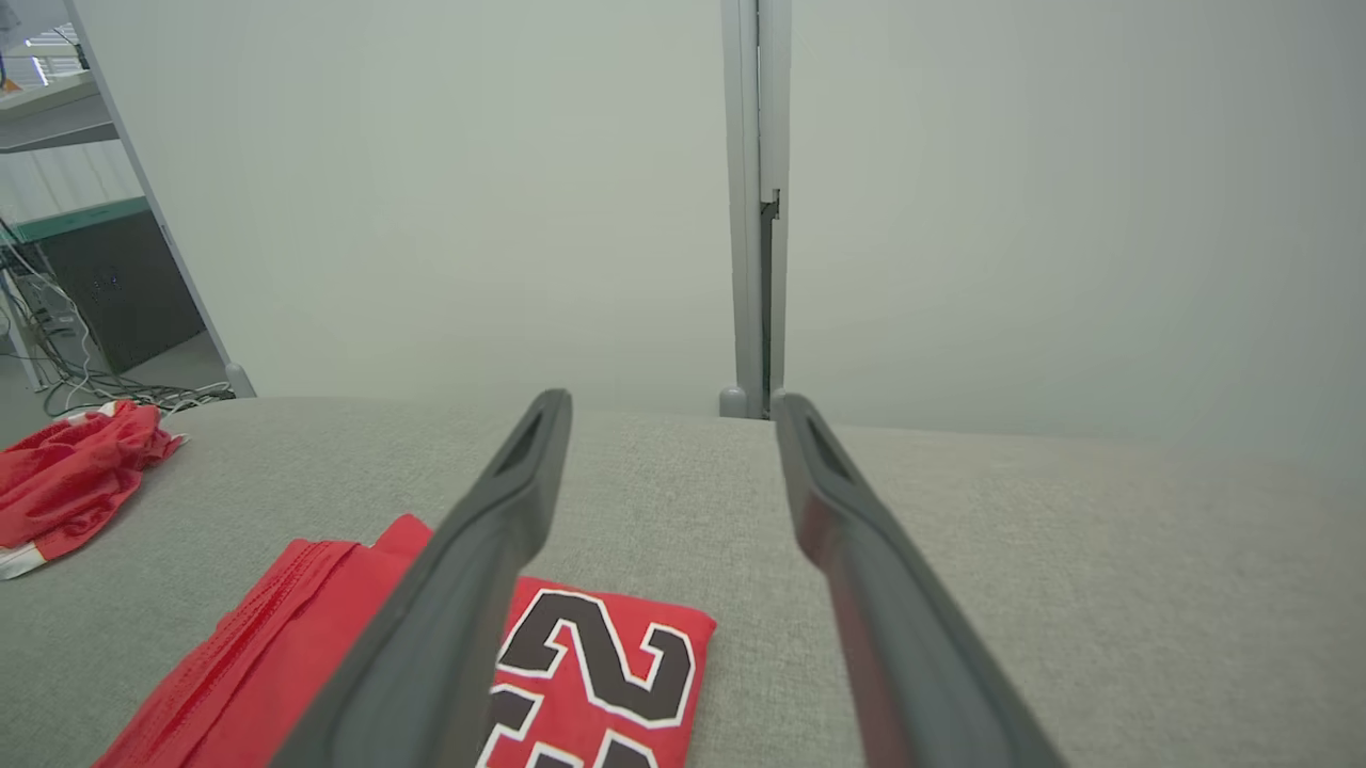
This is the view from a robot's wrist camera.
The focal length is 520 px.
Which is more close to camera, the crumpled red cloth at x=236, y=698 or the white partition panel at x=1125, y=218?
the crumpled red cloth
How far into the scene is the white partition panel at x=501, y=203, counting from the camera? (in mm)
682 mm
